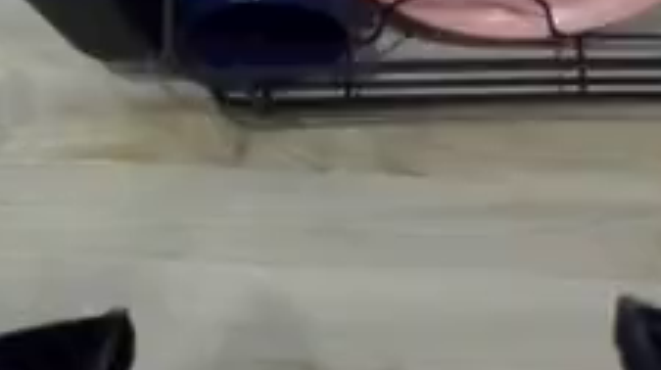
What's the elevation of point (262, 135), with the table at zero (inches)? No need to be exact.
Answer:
It's 0 in up.
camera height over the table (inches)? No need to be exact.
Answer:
It's 19 in up.
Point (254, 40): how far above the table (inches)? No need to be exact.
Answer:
Its height is 2 in.
